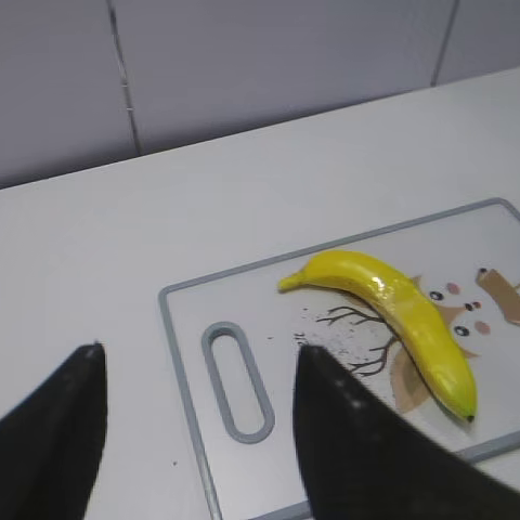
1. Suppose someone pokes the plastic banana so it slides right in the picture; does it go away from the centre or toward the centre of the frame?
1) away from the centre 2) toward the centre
1
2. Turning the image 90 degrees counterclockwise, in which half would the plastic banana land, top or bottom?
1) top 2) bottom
1
